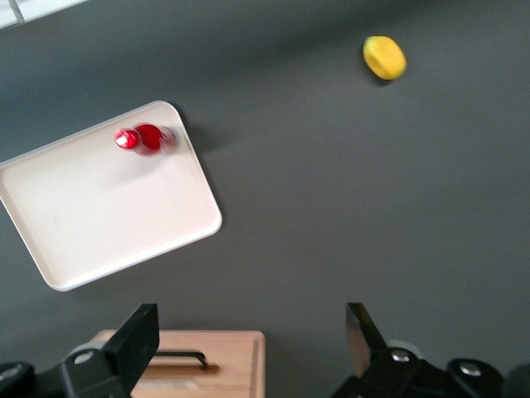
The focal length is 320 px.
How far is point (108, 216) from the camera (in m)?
0.61
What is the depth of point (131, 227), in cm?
61.8
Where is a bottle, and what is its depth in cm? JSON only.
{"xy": [146, 138], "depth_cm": 45.9}
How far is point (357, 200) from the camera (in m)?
0.63
